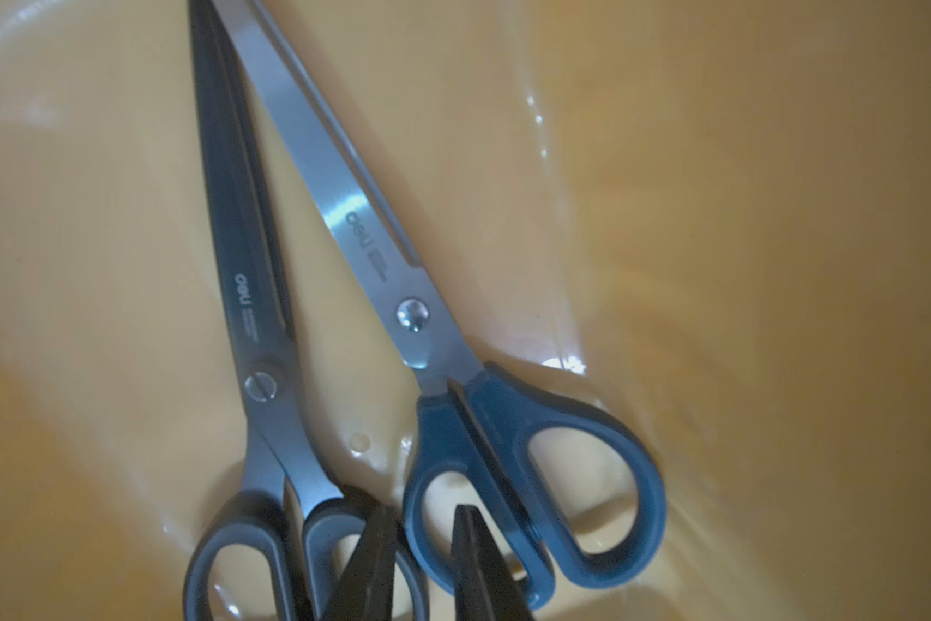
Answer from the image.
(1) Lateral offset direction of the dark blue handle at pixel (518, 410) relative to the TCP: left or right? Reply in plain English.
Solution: Right for the dark blue handle at pixel (518, 410).
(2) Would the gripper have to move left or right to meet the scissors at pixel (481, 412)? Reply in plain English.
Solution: Easy: right.
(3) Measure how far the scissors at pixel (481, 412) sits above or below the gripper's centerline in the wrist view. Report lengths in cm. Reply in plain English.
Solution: Go 2 centimetres up.
